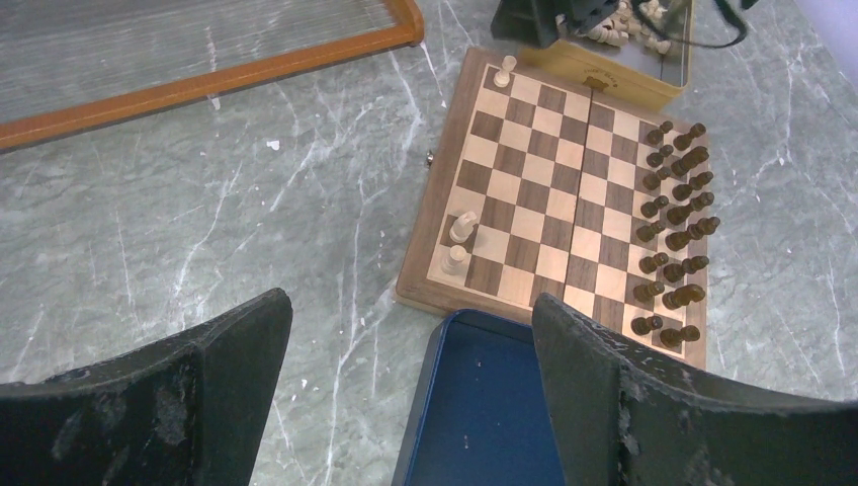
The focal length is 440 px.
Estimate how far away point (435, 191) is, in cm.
40.2
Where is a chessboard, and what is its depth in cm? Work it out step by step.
Position in the image: (540, 169)
Opposite edges: (430, 172), (705, 252)
Apparent span = sqrt((705 - 430)^2 + (252 - 172)^2) = 286 px
Real span ≈ 28.6 cm
Depth = focal length * real span / apparent span = 440 * 28.6 / 286 = 44.0 cm
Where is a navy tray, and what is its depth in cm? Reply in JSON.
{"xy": [478, 440], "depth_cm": 35.4}
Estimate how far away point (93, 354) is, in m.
0.33
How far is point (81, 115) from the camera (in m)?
0.38
